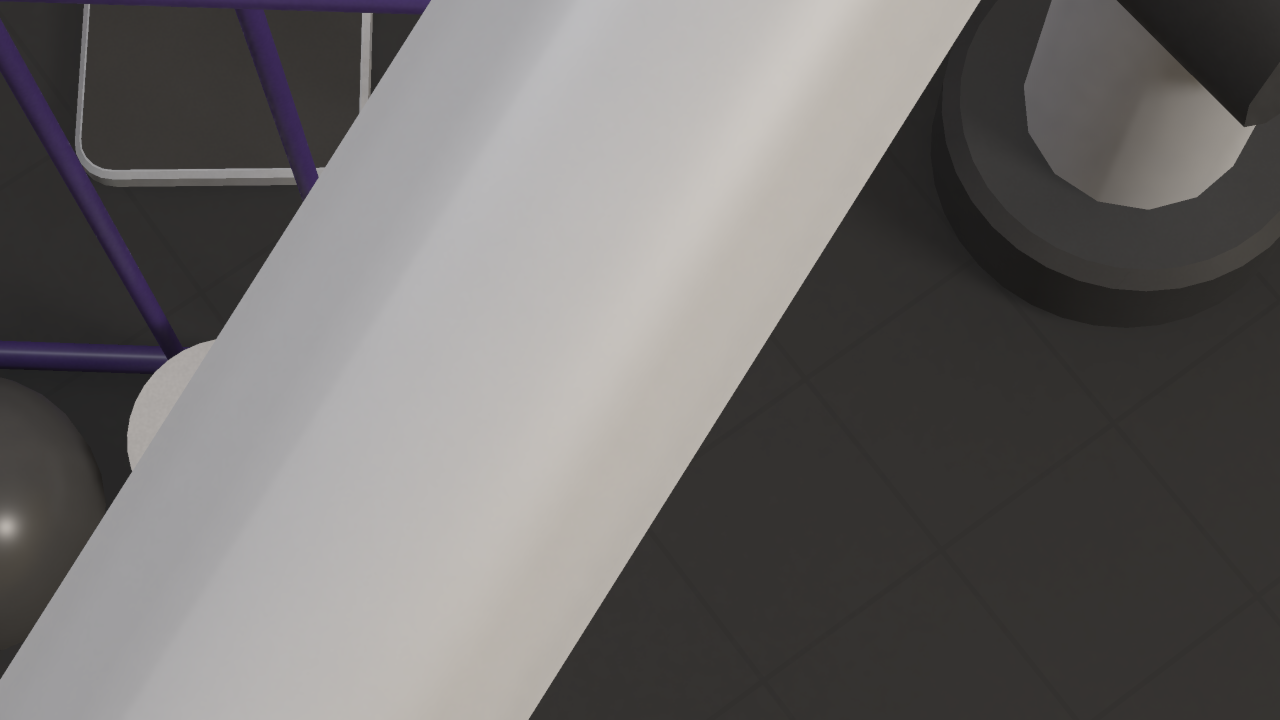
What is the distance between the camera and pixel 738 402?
63.7cm

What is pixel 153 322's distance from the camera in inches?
23.69

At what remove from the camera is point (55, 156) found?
506 mm

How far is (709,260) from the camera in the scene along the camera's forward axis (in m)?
0.282

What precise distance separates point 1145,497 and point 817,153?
1.192 ft

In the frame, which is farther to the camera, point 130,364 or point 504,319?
point 130,364

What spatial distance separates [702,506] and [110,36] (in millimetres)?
197

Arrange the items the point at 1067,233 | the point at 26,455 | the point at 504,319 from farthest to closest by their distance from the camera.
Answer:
the point at 1067,233 → the point at 26,455 → the point at 504,319

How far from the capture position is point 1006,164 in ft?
2.031

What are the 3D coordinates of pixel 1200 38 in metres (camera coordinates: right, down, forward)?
(0.109, -0.063, 0.495)

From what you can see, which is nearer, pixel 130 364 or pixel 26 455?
pixel 26 455

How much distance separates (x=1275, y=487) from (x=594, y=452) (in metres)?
0.384

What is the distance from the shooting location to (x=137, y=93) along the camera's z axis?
25.82 inches

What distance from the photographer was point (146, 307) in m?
0.592

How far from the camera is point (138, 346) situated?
2.085 ft

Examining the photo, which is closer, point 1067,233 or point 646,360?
point 646,360

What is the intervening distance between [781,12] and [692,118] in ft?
0.050

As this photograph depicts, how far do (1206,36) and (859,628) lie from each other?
18.8cm

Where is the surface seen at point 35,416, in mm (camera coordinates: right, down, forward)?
(-138, 13, 582)

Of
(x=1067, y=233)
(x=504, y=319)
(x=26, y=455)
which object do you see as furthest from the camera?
(x=1067, y=233)

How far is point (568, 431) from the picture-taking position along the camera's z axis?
0.913 ft

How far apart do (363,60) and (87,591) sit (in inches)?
15.21

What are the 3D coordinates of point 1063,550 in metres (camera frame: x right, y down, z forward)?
(0.104, 0.047, 0.624)
